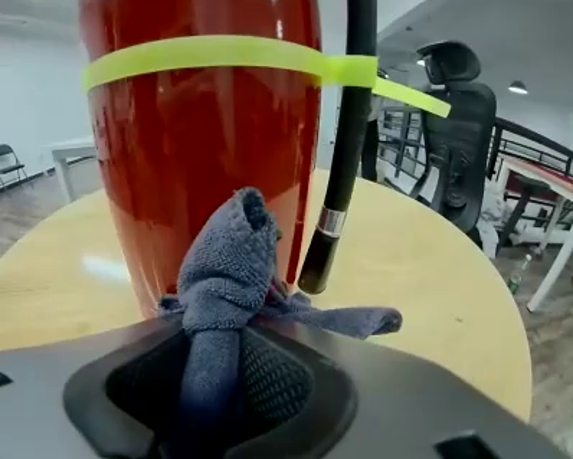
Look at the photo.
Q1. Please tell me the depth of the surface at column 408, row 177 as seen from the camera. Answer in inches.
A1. Roughly 110.3 in

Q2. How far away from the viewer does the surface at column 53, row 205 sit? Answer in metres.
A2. Roughly 1.510 m

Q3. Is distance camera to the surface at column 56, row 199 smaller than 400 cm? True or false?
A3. True

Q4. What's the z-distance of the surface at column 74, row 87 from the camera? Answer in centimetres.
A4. Roughly 242.8 cm

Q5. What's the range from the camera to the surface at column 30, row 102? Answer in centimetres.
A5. Roughly 163.3 cm

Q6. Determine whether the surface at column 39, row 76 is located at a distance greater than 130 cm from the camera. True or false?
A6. True

